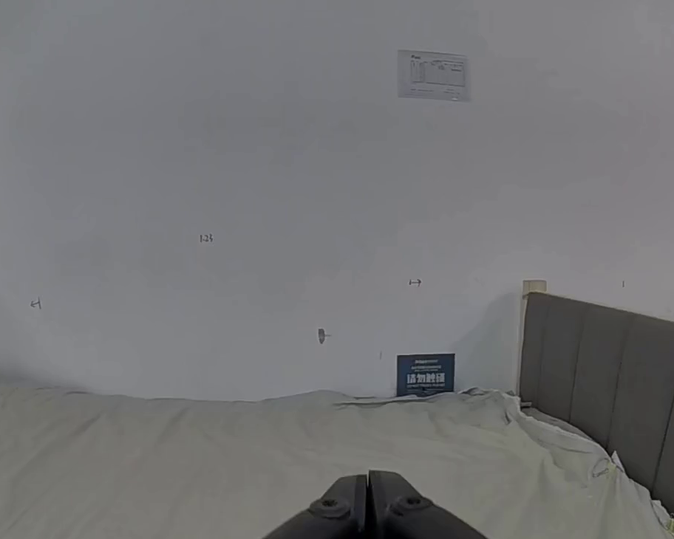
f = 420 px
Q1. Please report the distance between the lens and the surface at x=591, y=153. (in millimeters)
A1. About 1184 millimeters from the camera.

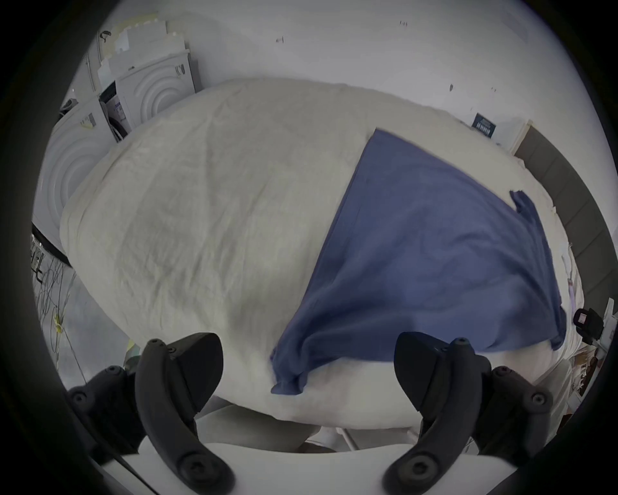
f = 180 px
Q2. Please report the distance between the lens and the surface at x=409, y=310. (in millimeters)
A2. About 158 millimeters from the camera.

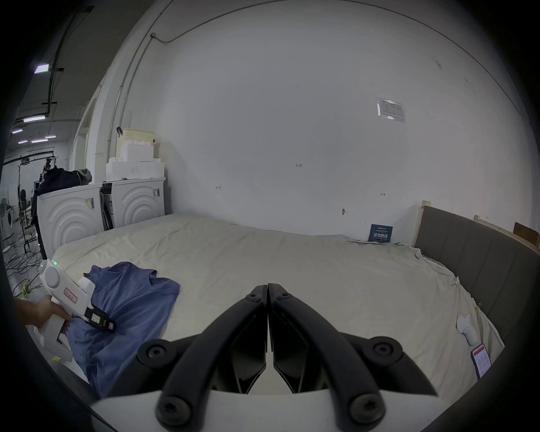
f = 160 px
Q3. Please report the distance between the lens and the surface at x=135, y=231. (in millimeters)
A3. About 782 millimeters from the camera.

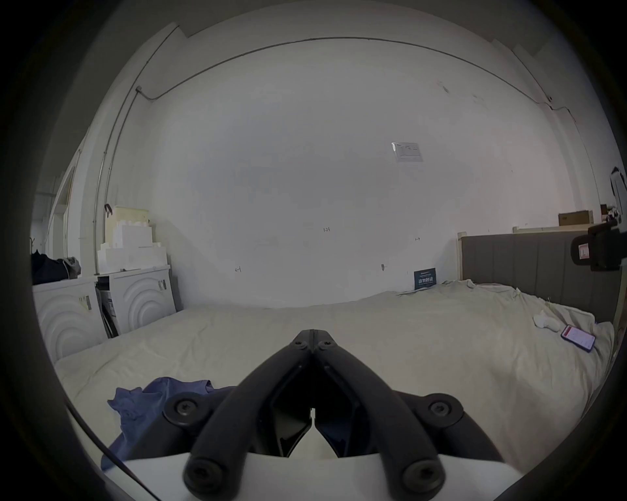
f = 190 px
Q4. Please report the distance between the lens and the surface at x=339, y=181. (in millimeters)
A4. About 1153 millimeters from the camera.

